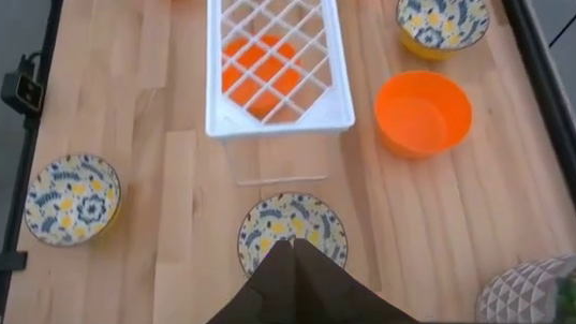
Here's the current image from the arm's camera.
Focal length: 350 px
the orange bowl at pixel x=423, y=106 forward offset from the fingertips along the gripper's axis (cm) ... 39.3
the patterned bowl at pixel x=74, y=189 horizontal side vs hand ... left
the patterned bowl at pixel x=74, y=189 depth from viewpoint (cm) ... 46.2
lateral correction for the orange bowl at pixel x=423, y=106 ... right
wrist cam up-down from the gripper's centerline to the orange bowl at pixel x=423, y=106 (cm; positive means down) ... -0.3
